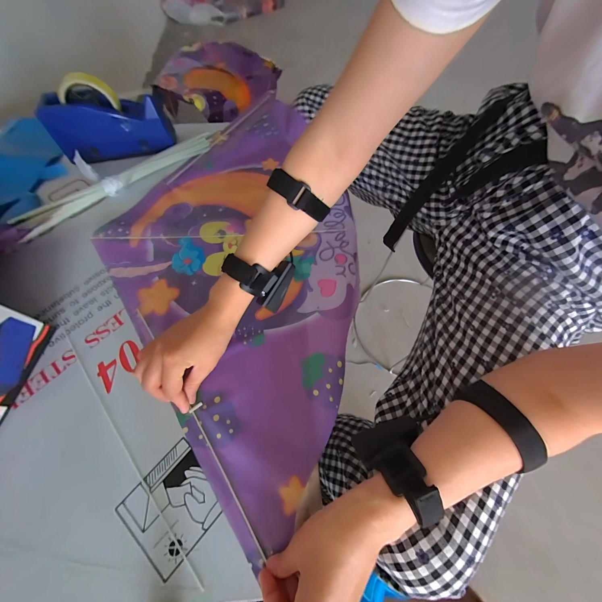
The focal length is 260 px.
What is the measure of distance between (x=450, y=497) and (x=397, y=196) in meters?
0.408

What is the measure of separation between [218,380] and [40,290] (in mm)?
494

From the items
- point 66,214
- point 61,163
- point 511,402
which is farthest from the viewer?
point 61,163

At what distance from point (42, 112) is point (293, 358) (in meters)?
0.601

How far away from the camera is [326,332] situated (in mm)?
378

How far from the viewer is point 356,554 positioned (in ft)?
0.703

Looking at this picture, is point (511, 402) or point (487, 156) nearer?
point (511, 402)

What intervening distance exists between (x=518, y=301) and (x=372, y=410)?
0.553 metres

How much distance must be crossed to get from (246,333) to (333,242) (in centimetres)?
21.2

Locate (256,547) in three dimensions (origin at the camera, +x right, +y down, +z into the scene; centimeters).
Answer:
(-4.7, 25.7, 27.2)

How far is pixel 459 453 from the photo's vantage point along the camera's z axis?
229 mm

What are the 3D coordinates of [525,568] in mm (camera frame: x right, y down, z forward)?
(510, 607, 594)

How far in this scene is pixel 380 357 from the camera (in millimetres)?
833

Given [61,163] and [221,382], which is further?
[61,163]

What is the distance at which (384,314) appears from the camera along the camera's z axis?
35.15 inches

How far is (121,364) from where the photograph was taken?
0.353 meters

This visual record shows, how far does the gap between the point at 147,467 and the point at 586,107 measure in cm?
49.9

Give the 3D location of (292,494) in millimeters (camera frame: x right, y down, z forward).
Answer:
(-10, 215, 290)

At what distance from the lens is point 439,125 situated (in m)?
0.427

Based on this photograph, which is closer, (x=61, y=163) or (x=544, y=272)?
(x=544, y=272)

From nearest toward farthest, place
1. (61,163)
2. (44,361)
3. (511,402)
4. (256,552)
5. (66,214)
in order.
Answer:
1. (511,402)
2. (256,552)
3. (44,361)
4. (66,214)
5. (61,163)

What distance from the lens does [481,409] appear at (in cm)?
24.4

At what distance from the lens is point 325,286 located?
408 mm
